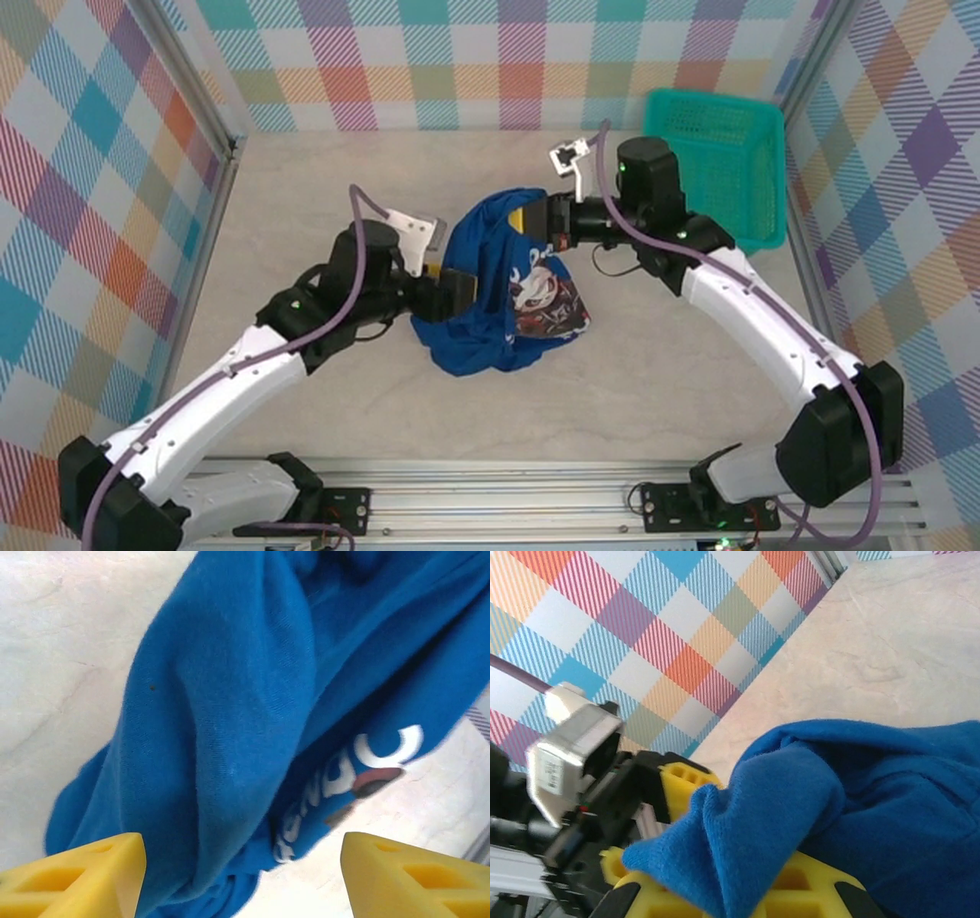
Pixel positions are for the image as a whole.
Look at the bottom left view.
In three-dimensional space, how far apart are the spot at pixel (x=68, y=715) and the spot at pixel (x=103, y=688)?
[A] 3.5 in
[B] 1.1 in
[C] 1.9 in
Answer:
C
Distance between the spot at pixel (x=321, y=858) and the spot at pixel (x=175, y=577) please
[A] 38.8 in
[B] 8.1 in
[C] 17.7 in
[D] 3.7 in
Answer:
C
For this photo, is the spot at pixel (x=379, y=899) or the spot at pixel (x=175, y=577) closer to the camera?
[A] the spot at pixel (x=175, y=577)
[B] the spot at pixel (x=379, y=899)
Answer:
B
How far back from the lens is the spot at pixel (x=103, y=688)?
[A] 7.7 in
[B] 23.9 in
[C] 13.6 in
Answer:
C
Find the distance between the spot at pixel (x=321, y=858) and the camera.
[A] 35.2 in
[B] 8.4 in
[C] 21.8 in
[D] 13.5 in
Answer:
D
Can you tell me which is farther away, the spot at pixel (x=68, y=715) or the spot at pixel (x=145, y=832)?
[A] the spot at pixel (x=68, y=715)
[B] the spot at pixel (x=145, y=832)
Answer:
A
